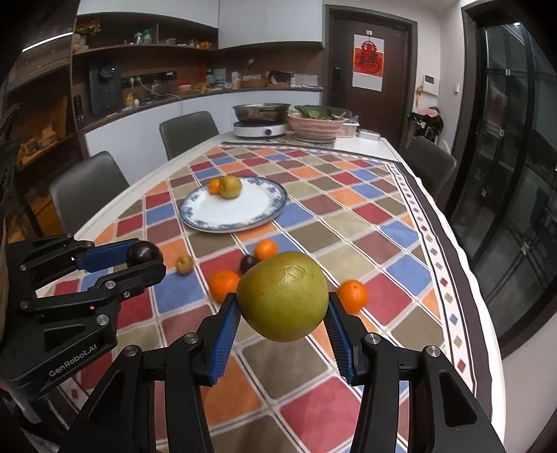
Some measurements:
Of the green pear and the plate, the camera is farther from the plate.
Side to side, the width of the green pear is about two inches.
